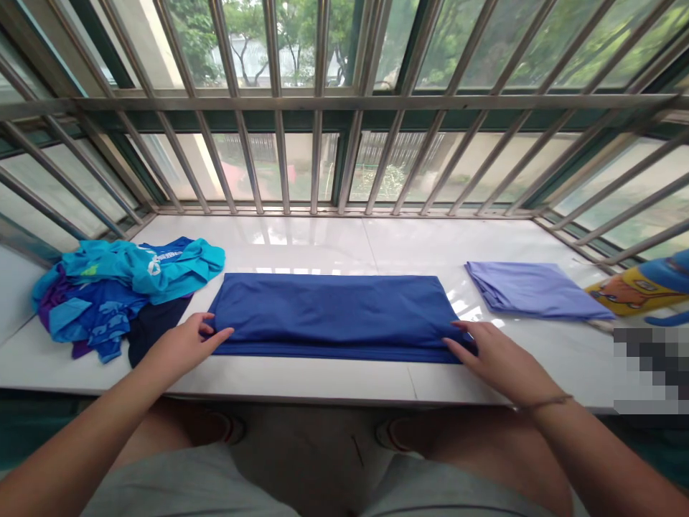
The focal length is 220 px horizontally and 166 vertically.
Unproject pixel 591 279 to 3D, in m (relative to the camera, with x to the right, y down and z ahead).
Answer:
(0.688, 0.075, 0.784)

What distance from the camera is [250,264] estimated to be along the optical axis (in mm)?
1095

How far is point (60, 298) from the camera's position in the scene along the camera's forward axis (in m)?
0.376

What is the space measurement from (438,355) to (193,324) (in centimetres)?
46.4

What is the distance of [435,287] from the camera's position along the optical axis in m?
0.603

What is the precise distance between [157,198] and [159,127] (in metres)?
0.352

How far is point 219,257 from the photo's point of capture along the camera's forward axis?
58.1 centimetres

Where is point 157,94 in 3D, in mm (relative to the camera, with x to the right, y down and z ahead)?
(-430, -505, 423)

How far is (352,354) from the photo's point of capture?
45.1cm

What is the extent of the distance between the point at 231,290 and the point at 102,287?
0.271 metres

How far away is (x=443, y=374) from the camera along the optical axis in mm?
459

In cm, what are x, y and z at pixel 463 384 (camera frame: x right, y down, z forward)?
(20.1, 29.3, 45.1)

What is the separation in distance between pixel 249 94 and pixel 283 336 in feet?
2.352

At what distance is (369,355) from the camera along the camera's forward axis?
0.455 m

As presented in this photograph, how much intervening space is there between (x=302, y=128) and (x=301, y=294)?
0.608 m

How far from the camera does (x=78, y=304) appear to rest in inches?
14.54

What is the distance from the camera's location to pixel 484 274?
2.183 ft

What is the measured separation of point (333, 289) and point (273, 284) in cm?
14.9
